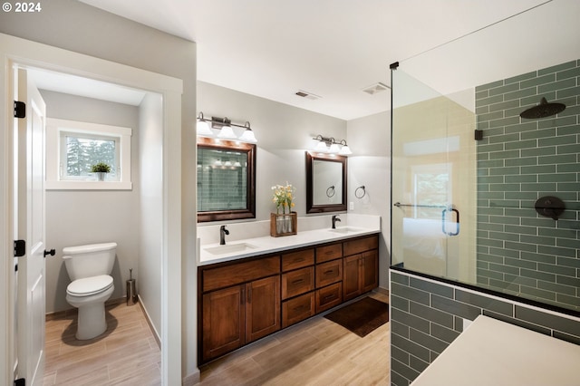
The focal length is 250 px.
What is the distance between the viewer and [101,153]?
309cm

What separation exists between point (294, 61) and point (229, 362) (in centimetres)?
260

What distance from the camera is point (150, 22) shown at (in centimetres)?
162

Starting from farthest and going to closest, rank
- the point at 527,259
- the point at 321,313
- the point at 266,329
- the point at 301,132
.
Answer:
the point at 301,132
the point at 321,313
the point at 266,329
the point at 527,259

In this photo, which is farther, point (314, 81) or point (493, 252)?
point (314, 81)

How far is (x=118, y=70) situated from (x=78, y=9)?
1.18 feet

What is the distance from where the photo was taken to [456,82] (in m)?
1.95

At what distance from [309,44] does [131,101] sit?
7.98ft

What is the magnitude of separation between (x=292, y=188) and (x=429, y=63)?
195 centimetres

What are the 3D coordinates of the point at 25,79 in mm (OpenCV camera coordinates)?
(-1517, -653, 1413)

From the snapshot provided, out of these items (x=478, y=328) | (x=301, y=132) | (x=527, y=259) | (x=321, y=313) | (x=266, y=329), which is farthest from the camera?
(x=301, y=132)

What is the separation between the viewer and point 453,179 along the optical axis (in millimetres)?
1901

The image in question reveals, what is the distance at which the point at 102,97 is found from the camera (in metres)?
2.91

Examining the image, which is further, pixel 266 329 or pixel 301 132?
pixel 301 132

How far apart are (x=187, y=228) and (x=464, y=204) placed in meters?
2.08

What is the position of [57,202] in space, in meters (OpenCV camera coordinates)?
(-2.60, 0.11, 2.75)

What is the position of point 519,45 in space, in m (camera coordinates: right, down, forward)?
(1.39, -0.89, 1.49)

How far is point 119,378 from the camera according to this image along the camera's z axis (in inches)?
73.7

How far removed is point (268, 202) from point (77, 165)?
2.33 metres

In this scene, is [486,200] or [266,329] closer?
[486,200]

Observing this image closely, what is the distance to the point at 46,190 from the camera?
2684mm

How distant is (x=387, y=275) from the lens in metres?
3.38

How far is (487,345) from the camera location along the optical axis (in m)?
0.97
